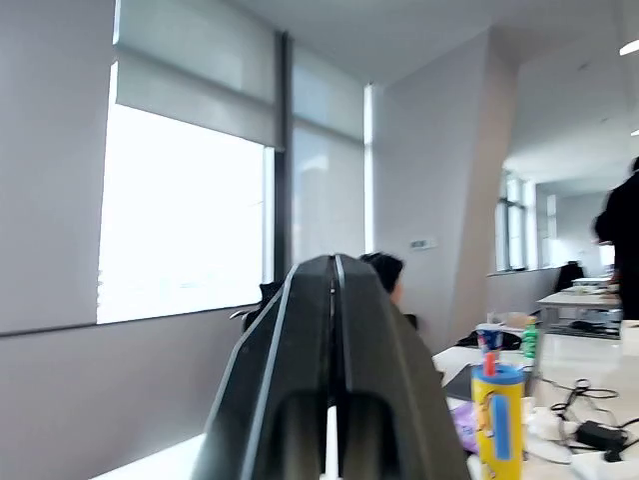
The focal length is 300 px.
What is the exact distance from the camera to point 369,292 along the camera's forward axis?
7.0 cm

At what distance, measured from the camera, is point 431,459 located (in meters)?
0.05

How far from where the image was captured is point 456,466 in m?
0.05

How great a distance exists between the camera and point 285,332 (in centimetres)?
6.3

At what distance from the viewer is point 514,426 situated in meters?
0.56

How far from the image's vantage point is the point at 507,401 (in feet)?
1.86
